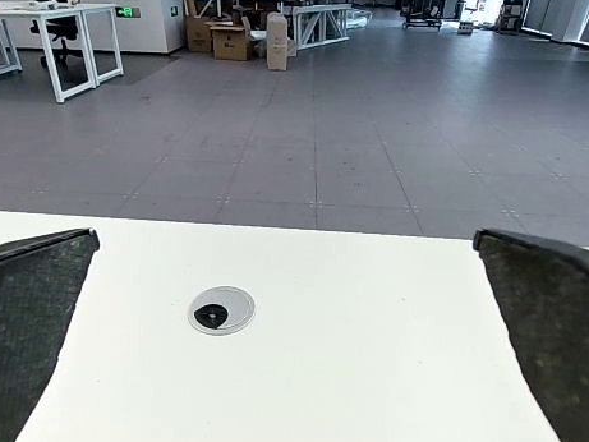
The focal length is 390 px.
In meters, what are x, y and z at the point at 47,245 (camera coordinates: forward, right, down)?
(0.081, -0.052, 0.005)

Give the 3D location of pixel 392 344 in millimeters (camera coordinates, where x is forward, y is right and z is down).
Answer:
(316, 79, 100)

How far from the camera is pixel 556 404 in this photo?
73 mm

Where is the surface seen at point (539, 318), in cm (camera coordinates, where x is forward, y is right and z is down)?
(7.7, 4.8, 1.9)

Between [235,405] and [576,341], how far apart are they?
9.61 inches

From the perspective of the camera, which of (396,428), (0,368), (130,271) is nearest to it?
(0,368)

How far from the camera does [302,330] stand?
324mm

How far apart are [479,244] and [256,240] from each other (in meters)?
0.340

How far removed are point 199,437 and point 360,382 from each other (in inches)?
4.59

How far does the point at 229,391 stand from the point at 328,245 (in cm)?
19.1

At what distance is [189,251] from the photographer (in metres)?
0.407

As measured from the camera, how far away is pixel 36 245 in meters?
0.079

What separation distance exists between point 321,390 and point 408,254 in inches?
7.32

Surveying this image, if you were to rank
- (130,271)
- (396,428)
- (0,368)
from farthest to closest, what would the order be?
(130,271) > (396,428) > (0,368)

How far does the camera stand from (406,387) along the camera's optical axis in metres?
0.284

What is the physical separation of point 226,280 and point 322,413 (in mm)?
155

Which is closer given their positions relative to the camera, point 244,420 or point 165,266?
point 244,420

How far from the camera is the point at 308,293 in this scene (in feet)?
1.182

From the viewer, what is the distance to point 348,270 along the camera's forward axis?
0.387m

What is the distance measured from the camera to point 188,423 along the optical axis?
25.7cm

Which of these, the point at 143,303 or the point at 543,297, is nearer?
the point at 543,297

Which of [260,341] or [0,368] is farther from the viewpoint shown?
[260,341]

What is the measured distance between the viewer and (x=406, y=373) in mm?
293
